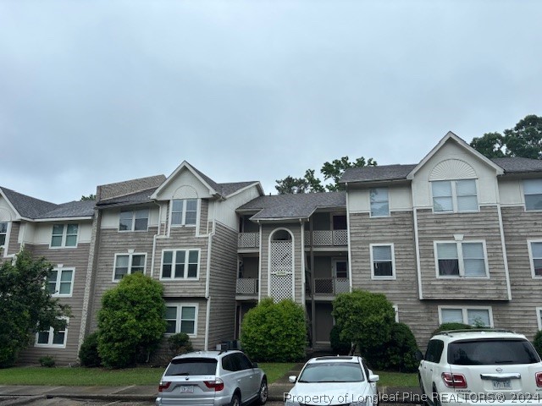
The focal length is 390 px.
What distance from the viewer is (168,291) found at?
73.0ft

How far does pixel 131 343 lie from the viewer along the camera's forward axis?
20.1 meters

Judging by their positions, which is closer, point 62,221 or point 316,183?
point 62,221

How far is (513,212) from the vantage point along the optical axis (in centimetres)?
1939

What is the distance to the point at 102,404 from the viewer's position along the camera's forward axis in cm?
1277

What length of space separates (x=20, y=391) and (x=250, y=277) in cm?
1468

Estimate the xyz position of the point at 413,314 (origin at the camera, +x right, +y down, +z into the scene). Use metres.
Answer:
(7.00, 5.46, 19.12)

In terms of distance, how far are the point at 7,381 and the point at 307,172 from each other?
4187cm

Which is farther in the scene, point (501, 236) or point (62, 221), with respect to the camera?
point (62, 221)

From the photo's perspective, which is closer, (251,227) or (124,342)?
(124,342)

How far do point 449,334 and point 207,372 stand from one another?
5.86 m

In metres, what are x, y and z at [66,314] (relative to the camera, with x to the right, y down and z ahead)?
(-8.73, 4.75, 16.64)

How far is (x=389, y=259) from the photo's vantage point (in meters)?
20.2

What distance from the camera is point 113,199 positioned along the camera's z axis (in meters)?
26.4

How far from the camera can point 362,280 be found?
20250 mm

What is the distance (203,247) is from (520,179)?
17066 mm

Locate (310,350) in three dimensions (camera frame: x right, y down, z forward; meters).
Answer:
(2.26, 8.47, 22.33)

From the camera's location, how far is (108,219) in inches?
1011

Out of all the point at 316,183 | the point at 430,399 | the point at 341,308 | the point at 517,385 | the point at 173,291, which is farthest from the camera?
the point at 316,183

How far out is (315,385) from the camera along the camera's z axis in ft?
29.6

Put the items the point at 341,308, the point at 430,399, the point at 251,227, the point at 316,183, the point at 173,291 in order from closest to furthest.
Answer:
the point at 430,399
the point at 341,308
the point at 173,291
the point at 251,227
the point at 316,183

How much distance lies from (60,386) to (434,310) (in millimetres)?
16827

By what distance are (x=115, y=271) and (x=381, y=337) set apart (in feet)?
54.7
